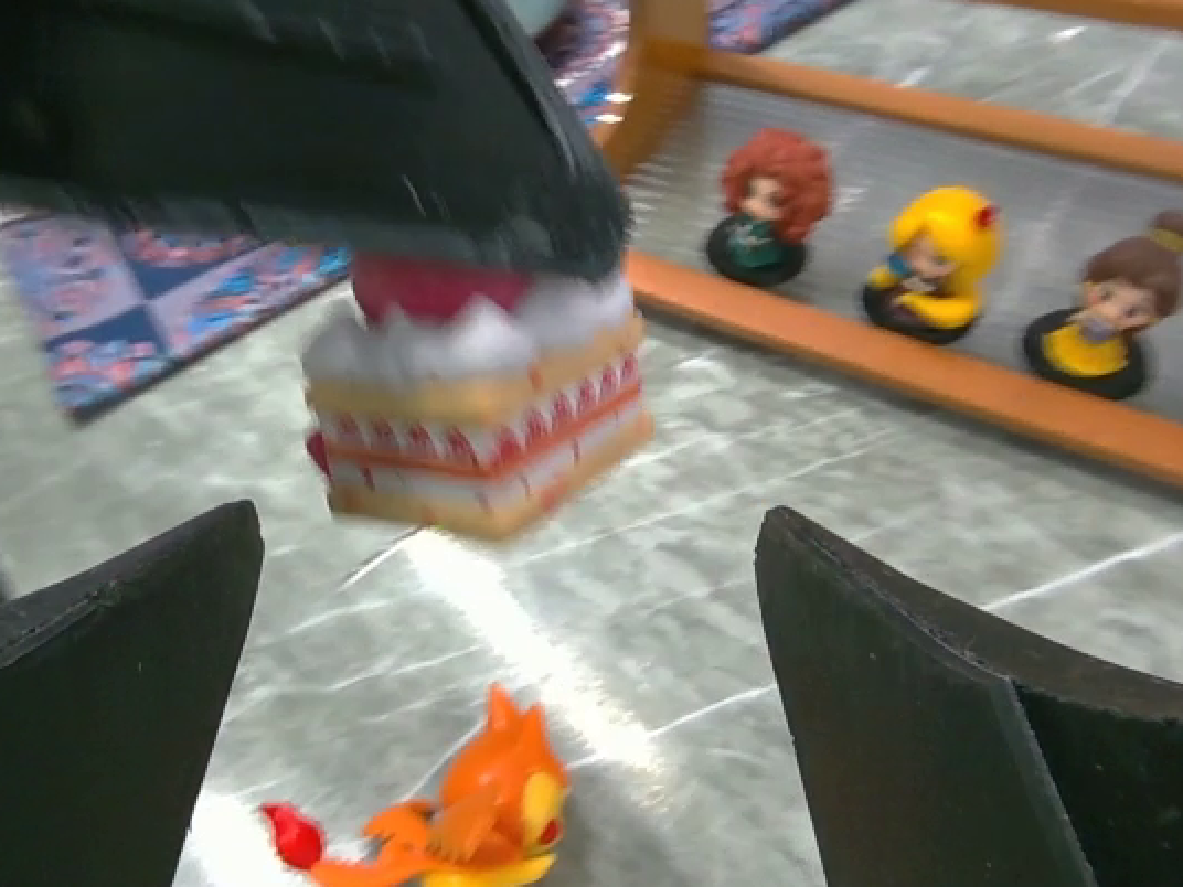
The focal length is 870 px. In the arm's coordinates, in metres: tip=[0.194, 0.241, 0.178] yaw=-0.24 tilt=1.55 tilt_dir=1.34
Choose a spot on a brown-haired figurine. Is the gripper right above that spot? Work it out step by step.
Brown-haired figurine: pixel (1084, 347)
Where the gripper would land: (499, 527)
Gap right in the image: about 0.190 m
Gap up in the image: about 0.144 m
Image right, in the arm's axes = (cos(yaw), sin(yaw)) = (cos(-0.24), sin(-0.24)) = (0.971, -0.238)
Image up, in the arm's axes = (-sin(yaw), cos(yaw)) = (0.238, 0.971)
Move = gap right * image right + gap up * image up = 0.190 * (0.971, -0.238) + 0.144 * (0.238, 0.971) = (0.219, 0.095) m
New position = tip + move = (0.194, 0.241) + (0.219, 0.095) = (0.413, 0.336) m
Length of the move = sqrt(0.219^2 + 0.095^2) = 0.239 m
Lined up (within 0.02 m)? 0.239 >= 0.02, so no
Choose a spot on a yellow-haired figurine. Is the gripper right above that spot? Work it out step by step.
Yellow-haired figurine: pixel (923, 296)
Where the gripper would land: (499, 527)
Gap right in the image: about 0.138 m
Gap up in the image: about 0.171 m
Image right, in the arm's axes = (cos(yaw), sin(yaw)) = (cos(-0.24), sin(-0.24)) = (0.971, -0.238)
Image up, in the arm's axes = (-sin(yaw), cos(yaw)) = (0.238, 0.971)
Move = gap right * image right + gap up * image up = 0.138 * (0.971, -0.238) + 0.171 * (0.238, 0.971) = (0.175, 0.133) m
New position = tip + move = (0.194, 0.241) + (0.175, 0.133) = (0.369, 0.374) m
Length of the move = sqrt(0.175^2 + 0.133^2) = 0.220 m
Lined up (within 0.02 m)? 0.220 >= 0.02, so no
